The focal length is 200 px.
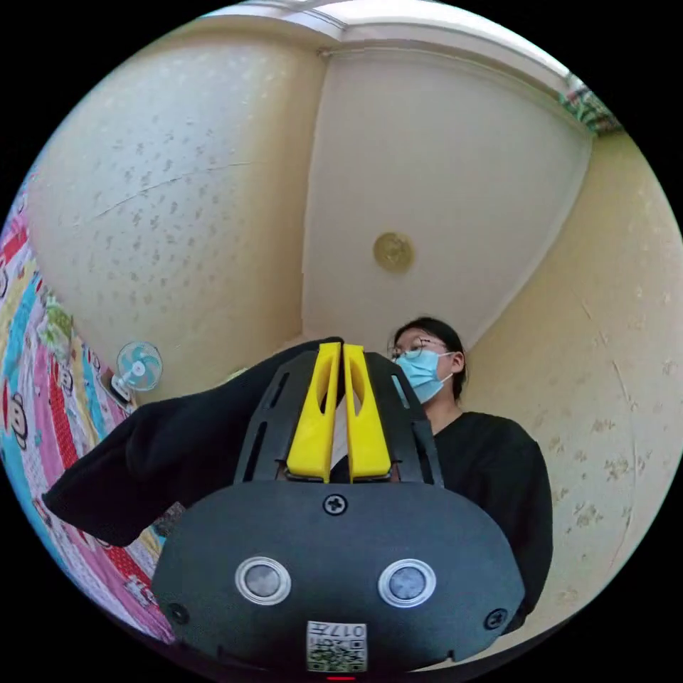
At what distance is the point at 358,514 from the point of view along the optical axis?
4.5cm

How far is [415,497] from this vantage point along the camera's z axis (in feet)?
0.157

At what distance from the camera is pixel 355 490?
0.050 meters

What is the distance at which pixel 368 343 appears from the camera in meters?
2.555

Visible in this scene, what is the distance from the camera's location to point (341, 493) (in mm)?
50
